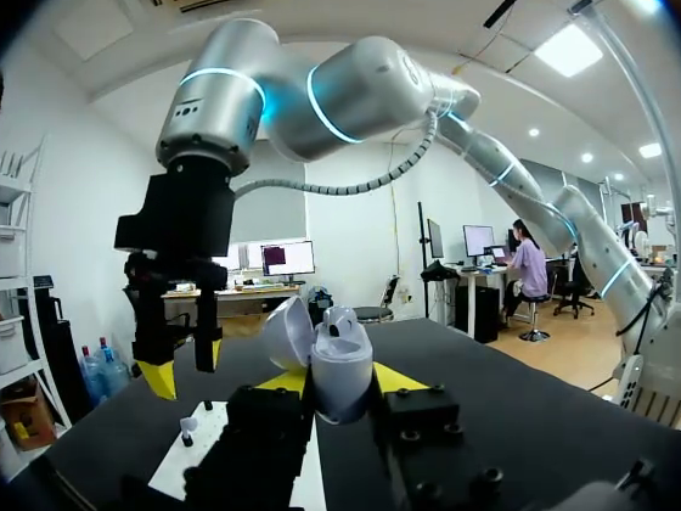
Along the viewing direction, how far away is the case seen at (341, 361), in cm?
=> about 9.7 centimetres
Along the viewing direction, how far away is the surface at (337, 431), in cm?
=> about 23.0 centimetres
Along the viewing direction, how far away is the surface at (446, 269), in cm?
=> about 220.9 centimetres
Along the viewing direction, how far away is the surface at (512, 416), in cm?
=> about 19.3 centimetres
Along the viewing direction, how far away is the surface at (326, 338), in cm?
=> about 11.0 centimetres
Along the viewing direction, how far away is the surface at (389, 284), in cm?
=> about 162.0 centimetres
